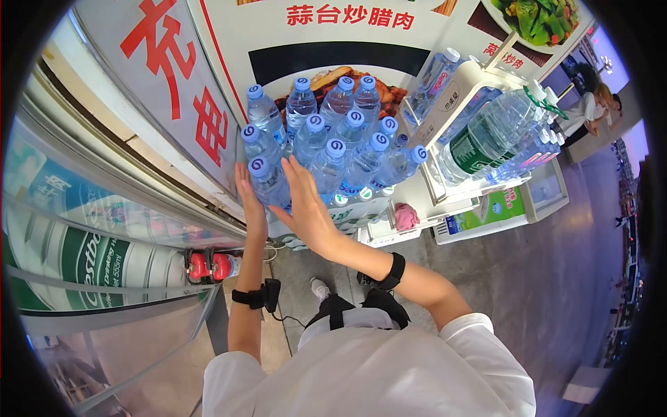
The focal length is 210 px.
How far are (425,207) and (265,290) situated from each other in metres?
0.64

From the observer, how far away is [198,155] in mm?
249

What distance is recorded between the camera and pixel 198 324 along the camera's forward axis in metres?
1.14

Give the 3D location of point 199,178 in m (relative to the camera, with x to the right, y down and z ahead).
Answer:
(-0.198, -0.048, 0.285)

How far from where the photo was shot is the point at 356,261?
0.32 meters

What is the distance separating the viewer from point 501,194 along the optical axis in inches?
29.53

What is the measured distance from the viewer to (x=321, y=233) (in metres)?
0.32

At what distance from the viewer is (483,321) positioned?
0.21 meters

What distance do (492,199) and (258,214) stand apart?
101.8cm

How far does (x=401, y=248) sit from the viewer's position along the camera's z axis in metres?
1.48

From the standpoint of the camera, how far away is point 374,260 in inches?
12.68

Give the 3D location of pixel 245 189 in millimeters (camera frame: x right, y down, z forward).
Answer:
(-148, -37, 361)

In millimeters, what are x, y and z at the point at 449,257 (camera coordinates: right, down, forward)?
(988, 388, 1514)

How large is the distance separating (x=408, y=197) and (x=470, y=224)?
0.60m

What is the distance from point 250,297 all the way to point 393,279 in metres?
0.25

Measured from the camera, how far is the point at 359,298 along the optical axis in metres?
1.36

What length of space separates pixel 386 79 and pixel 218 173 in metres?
0.41
